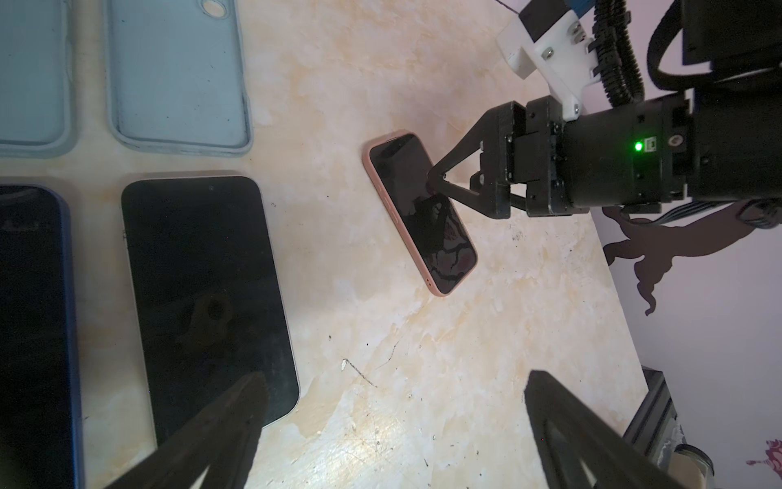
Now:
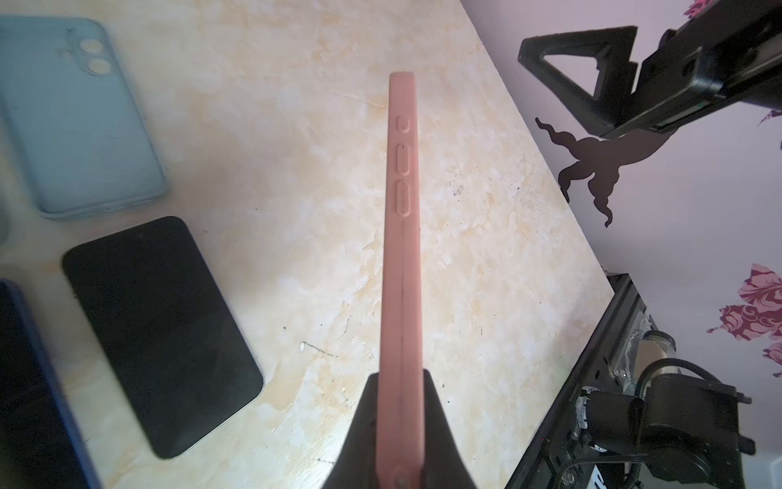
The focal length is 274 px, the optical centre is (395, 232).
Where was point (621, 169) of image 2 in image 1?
[675, 259]
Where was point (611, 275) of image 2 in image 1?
[645, 369]
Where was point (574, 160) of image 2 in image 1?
[624, 238]
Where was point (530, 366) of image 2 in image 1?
hidden
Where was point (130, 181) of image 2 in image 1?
[214, 129]
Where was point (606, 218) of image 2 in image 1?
[648, 305]
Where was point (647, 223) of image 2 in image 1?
[694, 323]
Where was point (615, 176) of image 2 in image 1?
[667, 265]
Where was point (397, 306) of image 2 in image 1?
moved
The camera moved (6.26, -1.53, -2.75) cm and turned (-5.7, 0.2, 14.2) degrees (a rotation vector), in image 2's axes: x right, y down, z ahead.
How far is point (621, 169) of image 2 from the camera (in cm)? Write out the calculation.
Match in image 1: (675, 259)
Lens distortion: small
Without the rotation = (675, 259) rotated by (5.7, -0.2, -14.2) degrees = (670, 162)
Disparity in x = 670 - 621 = 49 px
Pixels from centre = 670 - 395 = 275 px
Depth = (focal length × move right - pixels from centre × move ahead) / disparity = (274 × 6.26 - 275 × (-2.75)) / 49 = (1715.24 - (-756.25)) / 49 = 2471.49 / 49 = 50.4 cm
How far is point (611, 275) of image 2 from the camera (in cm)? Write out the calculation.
Match in image 1: (645, 369)
Lens distortion: small, but non-square pixels can throw off triangulation
Depth by eye ≈ 58.3 cm
